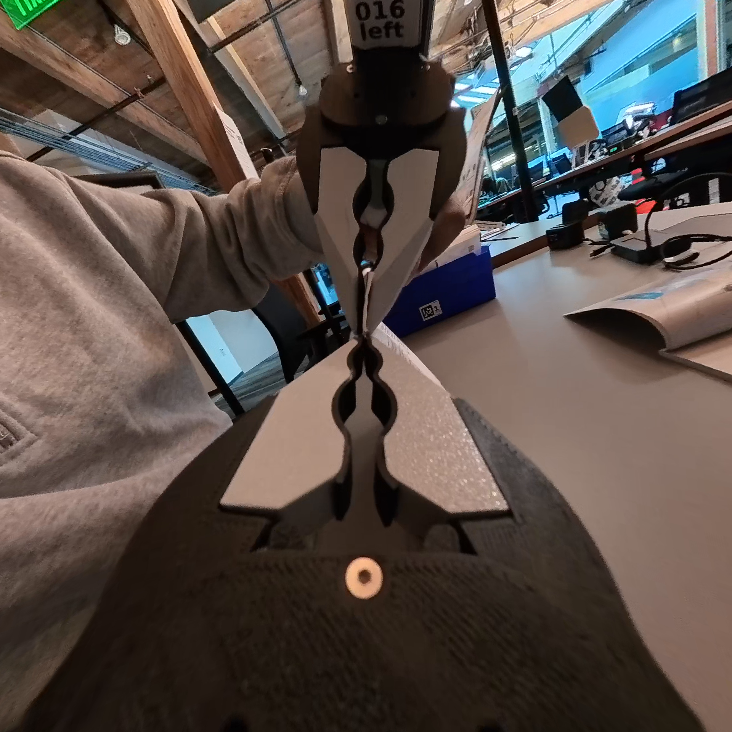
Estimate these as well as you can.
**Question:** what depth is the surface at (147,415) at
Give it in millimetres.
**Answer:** ~266 millimetres.

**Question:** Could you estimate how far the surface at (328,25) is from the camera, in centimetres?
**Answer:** ~369.2 centimetres.

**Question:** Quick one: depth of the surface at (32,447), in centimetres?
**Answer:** ~18.1 centimetres.

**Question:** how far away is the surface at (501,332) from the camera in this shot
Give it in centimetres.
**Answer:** ~45.7 centimetres.

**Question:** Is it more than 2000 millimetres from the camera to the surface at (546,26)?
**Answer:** Yes.

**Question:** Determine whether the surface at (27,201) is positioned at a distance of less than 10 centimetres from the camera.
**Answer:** No.

